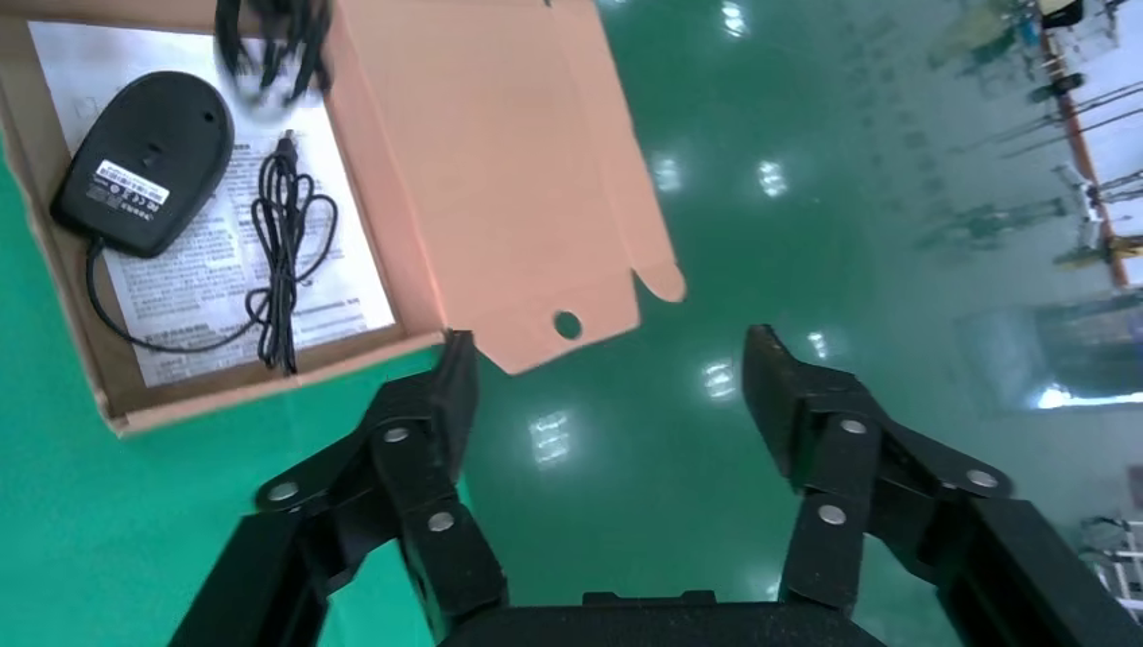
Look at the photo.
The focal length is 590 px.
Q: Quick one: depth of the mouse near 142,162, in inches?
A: The camera is 12.4 inches from the mouse near 142,162.
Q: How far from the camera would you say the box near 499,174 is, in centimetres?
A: Estimated at 42.2 centimetres.
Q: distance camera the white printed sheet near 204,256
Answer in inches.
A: Approximately 13.5 inches.
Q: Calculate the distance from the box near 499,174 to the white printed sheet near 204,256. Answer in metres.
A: It's about 0.194 metres.
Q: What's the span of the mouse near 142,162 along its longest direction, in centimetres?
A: Best guess, 10.8 centimetres.
